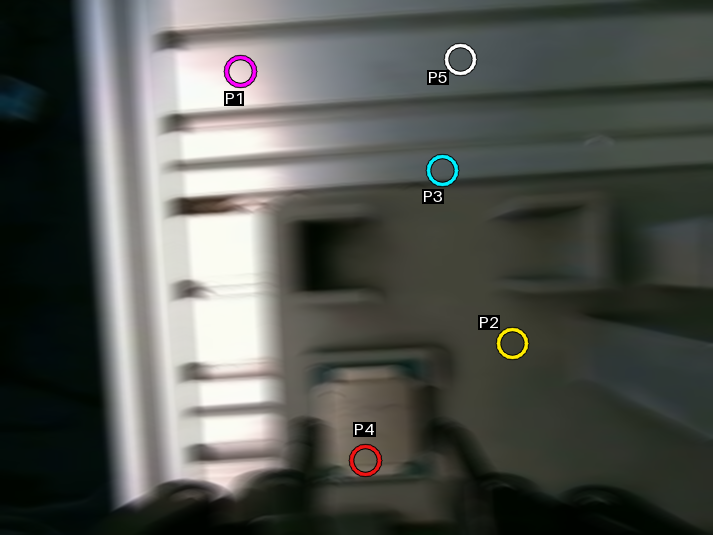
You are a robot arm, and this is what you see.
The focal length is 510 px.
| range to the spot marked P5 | 243 millimeters. |
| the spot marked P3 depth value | 243 millimeters. |
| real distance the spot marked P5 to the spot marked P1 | 105 millimeters. |
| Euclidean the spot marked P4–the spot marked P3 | 138 millimeters. |
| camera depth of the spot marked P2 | 237 millimeters. |
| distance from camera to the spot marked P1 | 243 millimeters. |
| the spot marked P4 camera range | 224 millimeters. |
